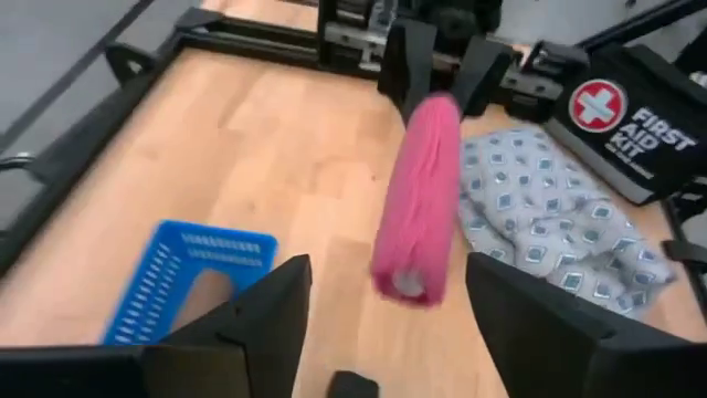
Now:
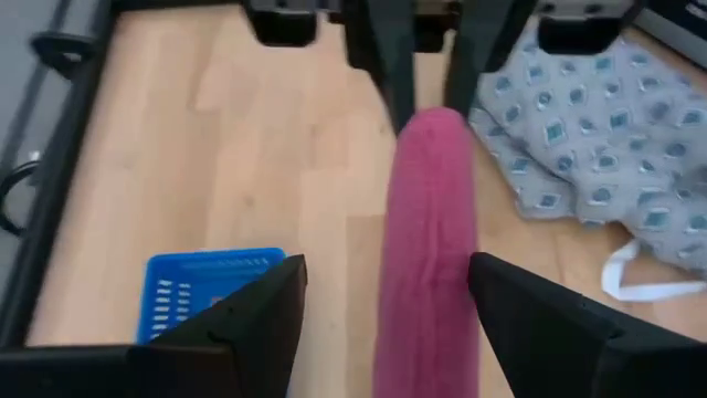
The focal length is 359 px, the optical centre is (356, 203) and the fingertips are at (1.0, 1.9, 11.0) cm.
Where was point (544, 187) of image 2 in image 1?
[493, 244]
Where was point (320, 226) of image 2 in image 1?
[308, 240]
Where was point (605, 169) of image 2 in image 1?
[539, 235]
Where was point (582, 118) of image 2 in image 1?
[526, 197]
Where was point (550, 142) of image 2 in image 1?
[501, 207]
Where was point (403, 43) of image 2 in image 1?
[423, 69]
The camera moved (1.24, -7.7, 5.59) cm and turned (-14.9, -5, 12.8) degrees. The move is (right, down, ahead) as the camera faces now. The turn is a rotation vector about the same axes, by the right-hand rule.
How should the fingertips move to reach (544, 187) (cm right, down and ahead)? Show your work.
Same point in image 1: (493, 244)
Lens distortion: small
Corrected for the turn = (493, 244) rotated by (14.9, 5, -12.8) degrees = (528, 114)
Disparity in y = 114 - 187 = -73 px
Pixels from centre = 114 - 203 = -89 px
Depth = (focal length * move down - pixels from centre * move ahead) / disparity = (359 * (-7.7) - (-89) * 5.59) / (-73) = (-2764.3 - (-497.51)) / (-73) = -2266.79 / (-73) = 31.1 cm
Right of the camera = (x - centre x) * depth / focal length = (544 - 356) * 31.1 / 359 = 16.3 cm
Down from the camera = (y - centre y) * depth / focal length = (187 - 203) * 31.1 / 359 = -1.4 cm
From the fingertips = (right, down, depth) - fingertips = (16.3, -1.4, 31.1) - (1.0, 1.9, 11.0) = (15.3, -3.3, 20.1) cm
Is that point where the fingertips would close? no
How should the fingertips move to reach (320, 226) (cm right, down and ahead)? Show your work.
Same point in image 1: (308, 240)
Lens distortion: small
Corrected for the turn = (308, 240) rotated by (14.9, 5, -12.8) degrees = (338, 153)
Disparity in y = 153 - 226 = -73 px
Pixels from centre = 153 - 203 = -50 px
Depth = (focal length * move down - pixels from centre * move ahead) / disparity = (359 * (-7.7) - (-50) * 5.59) / (-73) = (-2764.3 - (-279.5)) / (-73) = -2484.8 / (-73) = 34.0 cm
Right of the camera = (x - centre x) * depth / focal length = (320 - 356) * 34.0 / 359 = -3.4 cm
Down from the camera = (y - centre y) * depth / focal length = (226 - 203) * 34.0 / 359 = 2.2 cm
From the fingertips = (right, down, depth) - fingertips = (-3.4, 2.2, 34.0) - (1.0, 1.9, 11.0) = (-4.4, 0.3, 23.0) cm
Is that point where the fingertips would close? no
